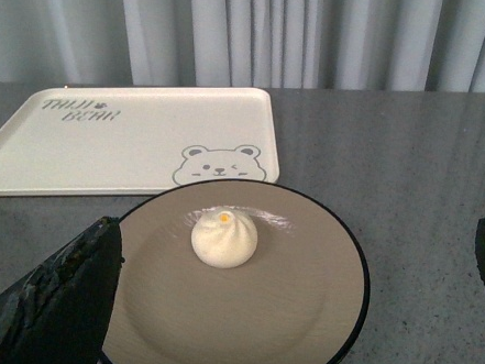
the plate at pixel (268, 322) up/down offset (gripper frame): 22.7 cm down.
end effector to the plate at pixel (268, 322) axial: 14.3 cm.
